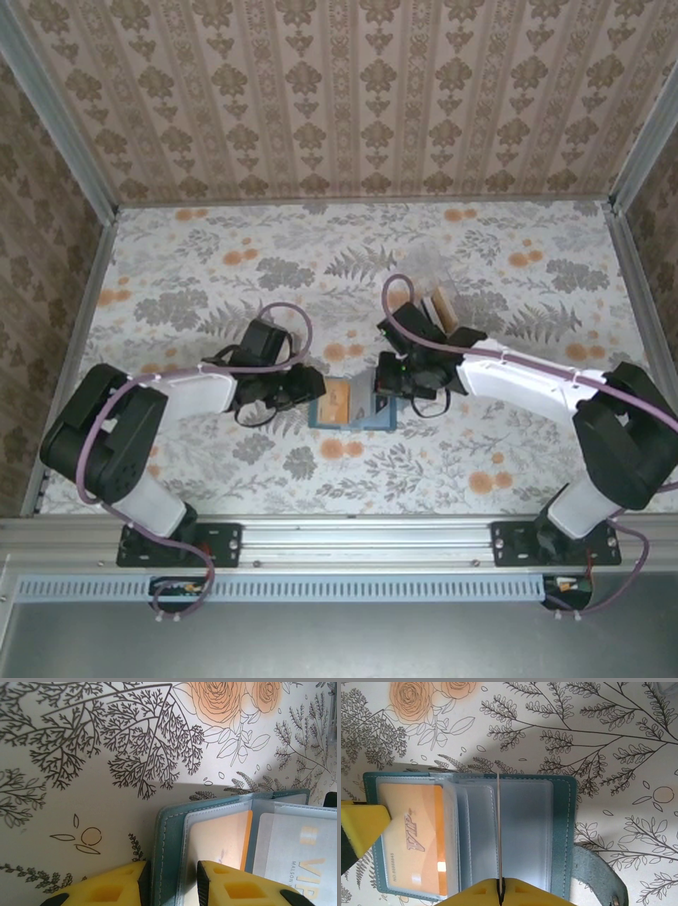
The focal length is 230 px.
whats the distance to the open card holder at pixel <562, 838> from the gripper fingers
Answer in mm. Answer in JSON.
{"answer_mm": 57}

